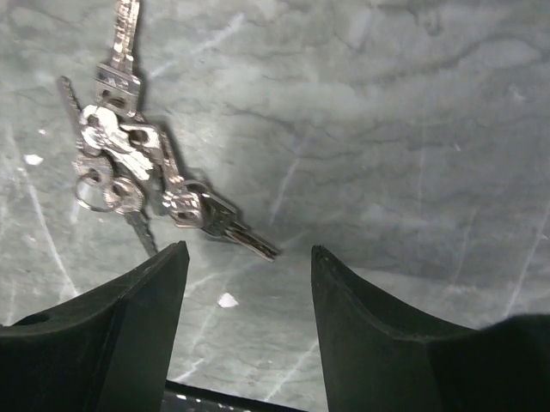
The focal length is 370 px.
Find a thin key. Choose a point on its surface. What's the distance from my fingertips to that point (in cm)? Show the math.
Where the fingertips would meet: at (246, 251), depth ≈ 14.9 cm
Thin key: at (225, 227), depth ≈ 15.4 cm
Forward = object depth − fingertip depth = 15.4 − 14.9 = 0.5 cm
Right of the fingertips ≈ -0.9 cm
Down from the fingertips ≈ -0.9 cm
Distance = √(forward² + right² + down²) = √(0.5² + (-0.9)² + (-0.9)²) = 1.4 cm
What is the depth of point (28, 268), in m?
0.196
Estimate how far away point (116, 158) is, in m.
0.149
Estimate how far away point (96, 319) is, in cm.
7.3
